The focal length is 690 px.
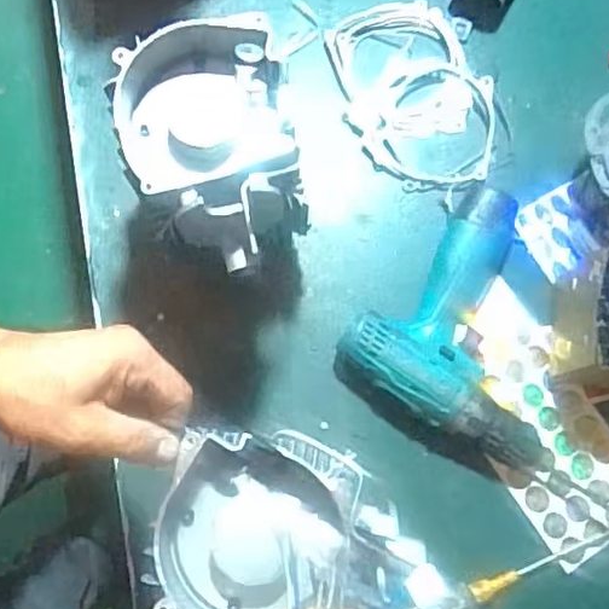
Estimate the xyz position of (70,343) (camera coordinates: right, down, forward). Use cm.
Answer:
(-13.6, 2.3, 39.7)

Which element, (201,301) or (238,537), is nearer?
(238,537)

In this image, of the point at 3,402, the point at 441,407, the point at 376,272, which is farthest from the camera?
the point at 376,272

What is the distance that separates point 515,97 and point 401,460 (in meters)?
0.37

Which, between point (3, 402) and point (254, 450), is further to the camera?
point (254, 450)

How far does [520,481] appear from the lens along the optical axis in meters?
0.60

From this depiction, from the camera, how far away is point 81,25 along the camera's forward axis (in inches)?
26.94

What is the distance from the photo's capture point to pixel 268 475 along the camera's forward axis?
0.42 metres

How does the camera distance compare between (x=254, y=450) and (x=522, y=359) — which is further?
(x=522, y=359)

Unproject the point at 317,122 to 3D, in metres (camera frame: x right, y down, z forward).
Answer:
(0.011, -0.174, 0.668)

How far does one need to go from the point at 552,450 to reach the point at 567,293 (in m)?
0.14

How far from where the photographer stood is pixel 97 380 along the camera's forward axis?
0.39 m

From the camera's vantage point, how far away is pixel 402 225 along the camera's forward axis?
0.65 meters

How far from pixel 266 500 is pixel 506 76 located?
1.604ft

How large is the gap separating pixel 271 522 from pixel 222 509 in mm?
31

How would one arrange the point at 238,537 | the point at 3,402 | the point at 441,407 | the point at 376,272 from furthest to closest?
the point at 376,272
the point at 441,407
the point at 238,537
the point at 3,402

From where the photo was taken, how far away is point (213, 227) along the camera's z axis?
1.573ft

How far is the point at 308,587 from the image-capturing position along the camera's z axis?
39.9 centimetres

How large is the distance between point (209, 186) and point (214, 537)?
0.22 metres

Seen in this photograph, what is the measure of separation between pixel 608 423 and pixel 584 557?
4.54 inches

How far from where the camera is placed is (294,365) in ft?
2.07

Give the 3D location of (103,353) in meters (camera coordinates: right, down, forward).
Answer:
(-0.117, 0.028, 0.398)

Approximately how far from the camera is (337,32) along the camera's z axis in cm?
68.5
